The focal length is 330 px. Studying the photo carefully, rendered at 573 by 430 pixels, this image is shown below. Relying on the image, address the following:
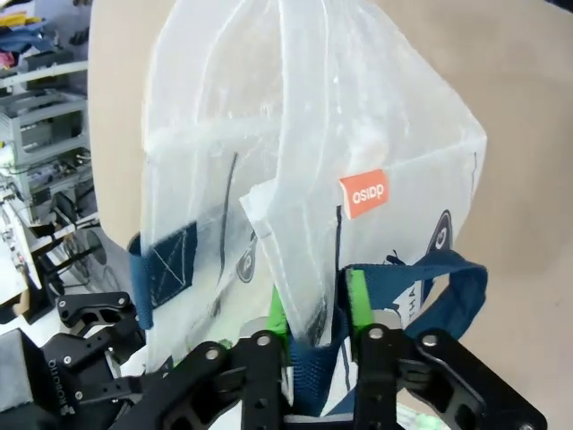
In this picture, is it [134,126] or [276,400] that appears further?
[134,126]

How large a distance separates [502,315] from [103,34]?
0.808m

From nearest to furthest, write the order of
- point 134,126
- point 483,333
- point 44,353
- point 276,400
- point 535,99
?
point 276,400 < point 44,353 < point 535,99 < point 483,333 < point 134,126

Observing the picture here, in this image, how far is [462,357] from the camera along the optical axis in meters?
0.082

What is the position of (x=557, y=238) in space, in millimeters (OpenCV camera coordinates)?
(285, 19, 266)

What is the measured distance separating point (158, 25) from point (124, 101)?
15.8 cm

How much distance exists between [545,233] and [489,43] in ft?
0.671

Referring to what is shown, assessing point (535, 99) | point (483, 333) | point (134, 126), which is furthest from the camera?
point (134, 126)

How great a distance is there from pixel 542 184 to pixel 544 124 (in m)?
0.061

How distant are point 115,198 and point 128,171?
91mm

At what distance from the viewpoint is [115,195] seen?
610mm

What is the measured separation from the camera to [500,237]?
0.300m

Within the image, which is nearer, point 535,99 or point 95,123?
point 535,99

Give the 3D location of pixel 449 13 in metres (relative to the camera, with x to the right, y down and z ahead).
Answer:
(0.159, -0.208, 0.253)

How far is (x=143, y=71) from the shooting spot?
46.9 cm

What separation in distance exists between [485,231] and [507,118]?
12.1 centimetres

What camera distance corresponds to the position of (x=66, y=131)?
237.7 cm

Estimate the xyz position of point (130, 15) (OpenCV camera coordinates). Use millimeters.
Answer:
(-287, -366, 448)

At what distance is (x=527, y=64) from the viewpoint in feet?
0.764

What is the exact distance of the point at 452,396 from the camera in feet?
0.253

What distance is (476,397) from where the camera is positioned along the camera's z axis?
67 millimetres

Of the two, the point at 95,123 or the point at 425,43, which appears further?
the point at 95,123

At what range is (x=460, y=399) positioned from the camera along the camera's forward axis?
0.074m
